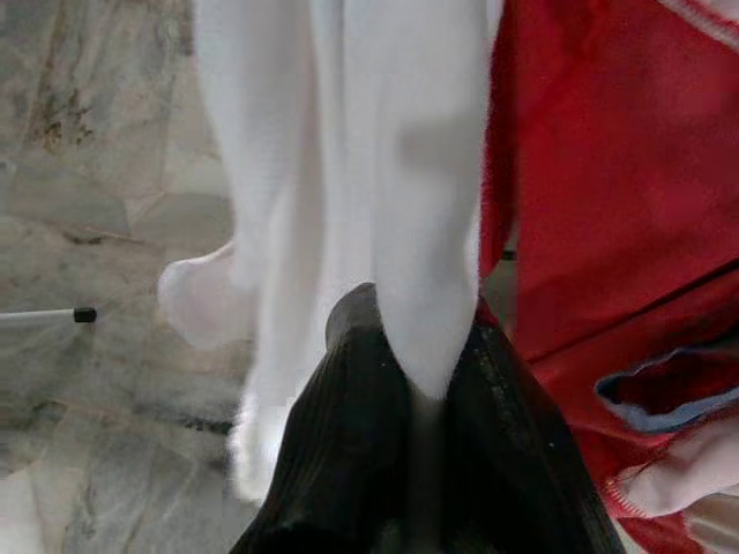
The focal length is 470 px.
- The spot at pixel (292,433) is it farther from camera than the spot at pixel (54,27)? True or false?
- false
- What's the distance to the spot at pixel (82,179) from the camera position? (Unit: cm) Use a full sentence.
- The range from the camera to the spot at pixel (82,179) is 90.2 cm.
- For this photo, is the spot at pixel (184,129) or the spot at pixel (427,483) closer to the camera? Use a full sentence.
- Of the spot at pixel (184,129) and the spot at pixel (427,483), the camera is closer to the spot at pixel (427,483).
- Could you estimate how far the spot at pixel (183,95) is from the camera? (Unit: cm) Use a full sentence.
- From where the picture was taken, the spot at pixel (183,95) is about 97.6 cm away.
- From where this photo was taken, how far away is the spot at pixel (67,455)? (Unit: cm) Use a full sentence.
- The spot at pixel (67,455) appears at a camera distance of 72.3 cm.
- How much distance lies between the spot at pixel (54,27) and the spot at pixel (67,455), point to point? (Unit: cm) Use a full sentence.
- The segment joining the spot at pixel (54,27) and the spot at pixel (67,455) has a length of 94.0 cm.
